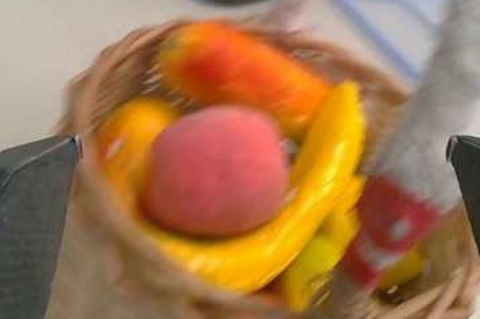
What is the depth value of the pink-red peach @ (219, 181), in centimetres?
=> 20.7 cm.
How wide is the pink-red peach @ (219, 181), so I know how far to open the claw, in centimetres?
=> 5.7 cm.
